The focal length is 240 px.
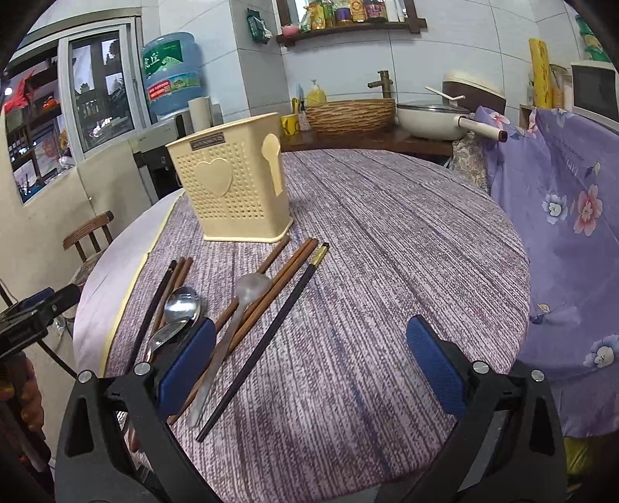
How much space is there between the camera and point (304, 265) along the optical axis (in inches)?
10.14

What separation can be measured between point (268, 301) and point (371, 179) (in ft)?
1.066

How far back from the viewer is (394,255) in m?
0.247

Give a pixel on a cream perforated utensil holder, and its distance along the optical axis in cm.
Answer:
(231, 193), 27.3 cm

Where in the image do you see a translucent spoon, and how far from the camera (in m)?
(239, 309), 0.206 m

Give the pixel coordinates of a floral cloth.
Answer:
(560, 217)

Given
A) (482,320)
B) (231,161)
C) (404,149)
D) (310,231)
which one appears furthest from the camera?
(404,149)

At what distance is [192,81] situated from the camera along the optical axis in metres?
0.734

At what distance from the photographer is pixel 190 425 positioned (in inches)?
4.76

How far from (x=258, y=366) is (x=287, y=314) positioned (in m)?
0.055

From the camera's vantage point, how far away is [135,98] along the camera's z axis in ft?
2.469

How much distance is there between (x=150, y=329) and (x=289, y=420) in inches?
6.97

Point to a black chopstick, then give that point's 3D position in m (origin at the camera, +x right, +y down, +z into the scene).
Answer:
(270, 333), at (-0.033, 0.070, 0.188)

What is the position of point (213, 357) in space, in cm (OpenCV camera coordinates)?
(-7.9, 8.8, 16.8)

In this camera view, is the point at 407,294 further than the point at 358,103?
No

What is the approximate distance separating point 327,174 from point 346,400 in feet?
1.449

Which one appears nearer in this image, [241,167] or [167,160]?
[241,167]

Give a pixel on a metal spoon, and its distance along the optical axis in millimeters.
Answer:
[180, 305], 198 millimeters

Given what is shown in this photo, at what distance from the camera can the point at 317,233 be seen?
0.304 m

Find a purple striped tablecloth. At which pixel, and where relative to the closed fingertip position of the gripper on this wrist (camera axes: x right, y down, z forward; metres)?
[387, 239], offset (0.090, -0.049, 0.142)

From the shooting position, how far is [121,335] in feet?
0.641

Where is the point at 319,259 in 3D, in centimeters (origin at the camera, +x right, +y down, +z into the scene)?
(1.0, 1.0, 25.5)

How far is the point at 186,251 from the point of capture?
12.55 inches
